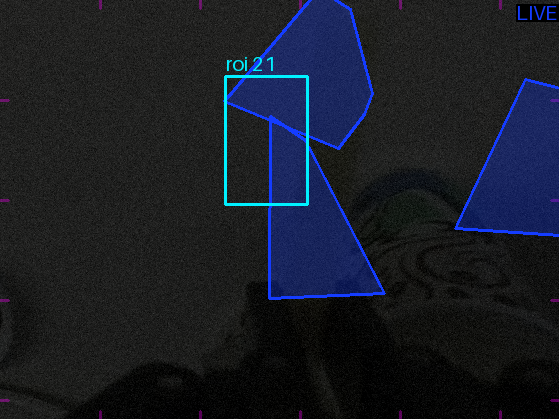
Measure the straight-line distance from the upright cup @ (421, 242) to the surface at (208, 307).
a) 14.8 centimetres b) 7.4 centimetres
a
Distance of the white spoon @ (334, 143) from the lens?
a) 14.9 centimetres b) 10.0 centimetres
a
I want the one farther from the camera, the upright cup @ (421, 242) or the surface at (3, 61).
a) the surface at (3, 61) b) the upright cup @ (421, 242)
a
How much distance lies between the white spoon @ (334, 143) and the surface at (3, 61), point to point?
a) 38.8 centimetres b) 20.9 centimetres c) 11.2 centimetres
b
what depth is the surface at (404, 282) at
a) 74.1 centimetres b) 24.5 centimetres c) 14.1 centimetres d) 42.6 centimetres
b
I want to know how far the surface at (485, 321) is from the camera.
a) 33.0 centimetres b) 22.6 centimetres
b
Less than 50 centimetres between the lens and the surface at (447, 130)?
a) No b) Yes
b
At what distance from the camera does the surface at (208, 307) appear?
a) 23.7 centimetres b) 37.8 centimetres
b
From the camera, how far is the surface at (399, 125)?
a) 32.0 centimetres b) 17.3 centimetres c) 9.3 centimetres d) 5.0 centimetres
a
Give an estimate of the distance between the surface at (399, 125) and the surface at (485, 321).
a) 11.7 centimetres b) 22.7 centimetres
a
